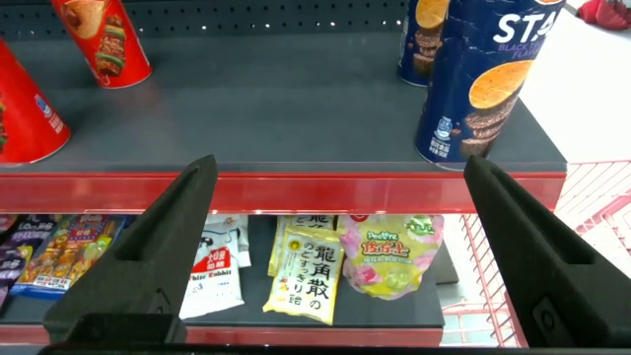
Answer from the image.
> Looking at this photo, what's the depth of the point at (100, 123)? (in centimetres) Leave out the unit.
33.4
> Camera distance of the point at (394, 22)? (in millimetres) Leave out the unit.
477
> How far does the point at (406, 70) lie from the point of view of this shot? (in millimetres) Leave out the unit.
371
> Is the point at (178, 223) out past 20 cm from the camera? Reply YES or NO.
NO
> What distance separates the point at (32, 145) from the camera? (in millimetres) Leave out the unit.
279
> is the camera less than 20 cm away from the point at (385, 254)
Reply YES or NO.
NO
